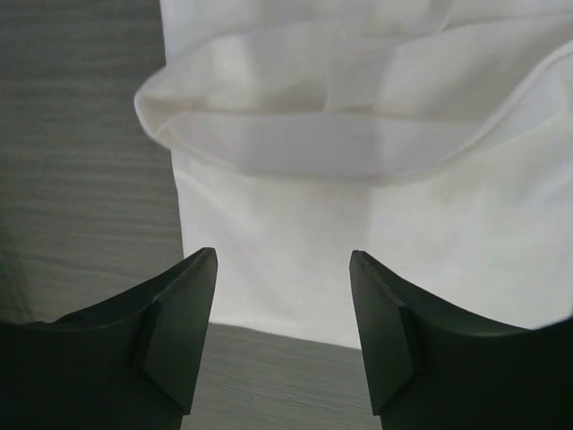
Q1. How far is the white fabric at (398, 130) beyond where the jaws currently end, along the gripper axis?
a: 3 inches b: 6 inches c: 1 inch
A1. a

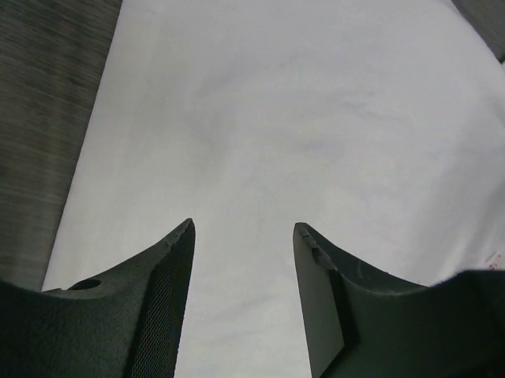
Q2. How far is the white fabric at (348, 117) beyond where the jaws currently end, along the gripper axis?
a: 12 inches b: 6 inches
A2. b

